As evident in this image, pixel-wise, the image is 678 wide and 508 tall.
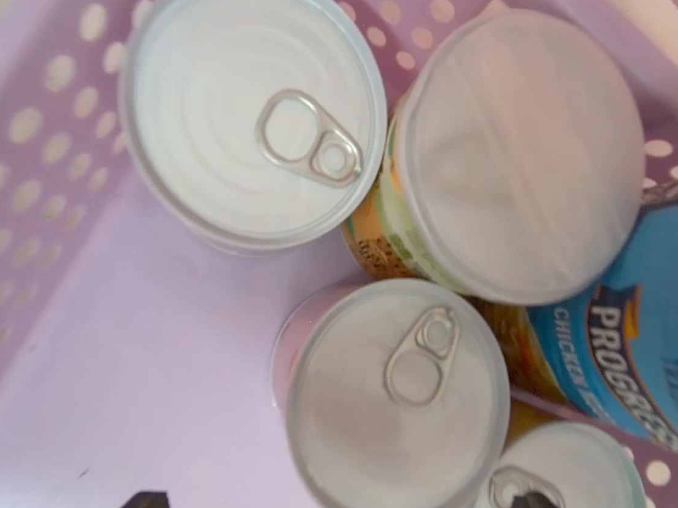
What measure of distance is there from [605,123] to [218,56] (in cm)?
10.9

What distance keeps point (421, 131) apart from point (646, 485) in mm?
152

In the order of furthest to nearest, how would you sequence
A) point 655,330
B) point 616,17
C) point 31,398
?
point 31,398 → point 616,17 → point 655,330

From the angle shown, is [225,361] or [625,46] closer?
[625,46]

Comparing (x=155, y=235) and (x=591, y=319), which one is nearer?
(x=591, y=319)

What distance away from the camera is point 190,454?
16.5cm

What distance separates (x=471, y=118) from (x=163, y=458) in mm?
163

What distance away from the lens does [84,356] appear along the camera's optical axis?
160mm

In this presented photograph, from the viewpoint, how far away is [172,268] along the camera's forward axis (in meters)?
0.169

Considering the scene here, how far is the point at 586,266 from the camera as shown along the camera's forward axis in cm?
11.3

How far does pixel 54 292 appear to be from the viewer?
6.24 inches

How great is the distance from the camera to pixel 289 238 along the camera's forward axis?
0.120 meters

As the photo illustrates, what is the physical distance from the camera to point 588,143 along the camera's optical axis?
11.4cm

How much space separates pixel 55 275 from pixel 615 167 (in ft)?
0.629

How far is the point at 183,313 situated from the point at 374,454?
0.310 ft

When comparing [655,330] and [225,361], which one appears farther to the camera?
[225,361]

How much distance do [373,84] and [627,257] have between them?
8.7cm

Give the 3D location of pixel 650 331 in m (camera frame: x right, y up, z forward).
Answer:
(0.081, -0.019, 0.103)

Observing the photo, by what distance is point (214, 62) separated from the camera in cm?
11.8

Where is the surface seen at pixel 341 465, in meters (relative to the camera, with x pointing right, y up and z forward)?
(0.001, -0.060, 0.120)

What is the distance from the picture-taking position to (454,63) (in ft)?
0.359

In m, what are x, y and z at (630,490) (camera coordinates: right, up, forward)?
(0.107, -0.081, 0.142)

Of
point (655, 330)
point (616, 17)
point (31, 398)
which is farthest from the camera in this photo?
point (31, 398)
